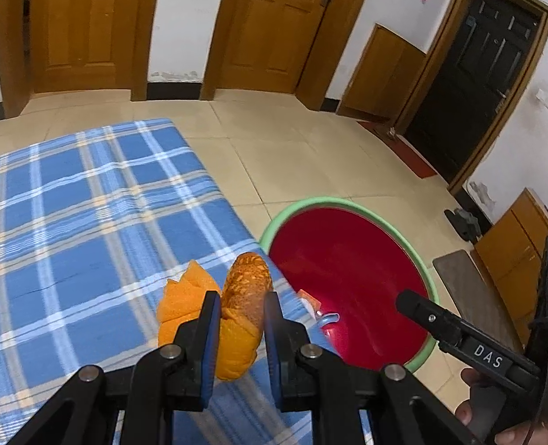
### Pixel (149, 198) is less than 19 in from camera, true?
Yes.

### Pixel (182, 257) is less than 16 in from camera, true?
Yes.

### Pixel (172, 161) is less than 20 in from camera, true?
Yes.

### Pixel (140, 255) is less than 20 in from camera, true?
Yes.

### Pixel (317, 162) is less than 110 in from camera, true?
Yes.

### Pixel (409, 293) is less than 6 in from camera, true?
No.

